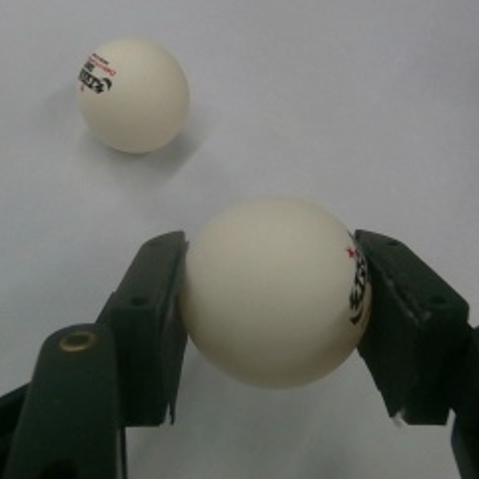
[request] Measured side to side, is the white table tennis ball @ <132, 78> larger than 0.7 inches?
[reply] yep
